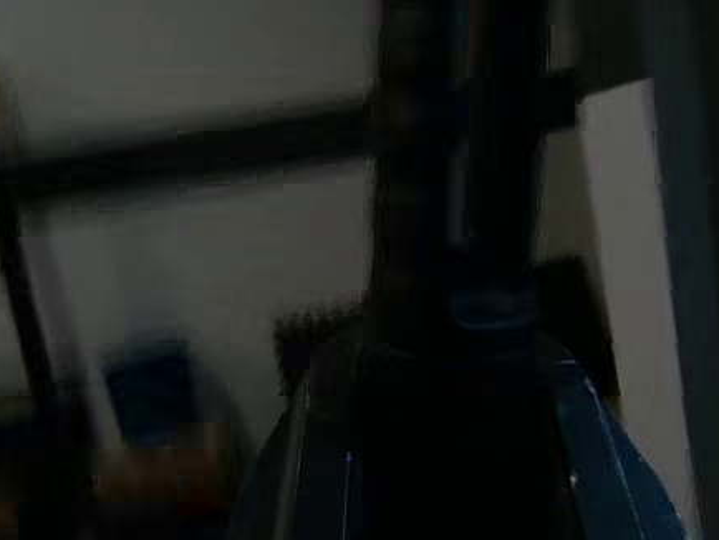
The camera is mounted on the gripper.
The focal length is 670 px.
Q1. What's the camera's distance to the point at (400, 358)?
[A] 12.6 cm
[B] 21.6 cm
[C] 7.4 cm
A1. [C]

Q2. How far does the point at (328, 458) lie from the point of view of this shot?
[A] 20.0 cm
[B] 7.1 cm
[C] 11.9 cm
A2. [B]

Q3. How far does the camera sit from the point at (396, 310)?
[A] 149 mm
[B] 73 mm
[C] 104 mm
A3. [B]

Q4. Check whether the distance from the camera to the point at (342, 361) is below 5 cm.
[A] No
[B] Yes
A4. [A]

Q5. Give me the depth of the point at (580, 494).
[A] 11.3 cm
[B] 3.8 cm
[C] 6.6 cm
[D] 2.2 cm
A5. [C]

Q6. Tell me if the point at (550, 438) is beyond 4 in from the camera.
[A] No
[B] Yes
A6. [A]

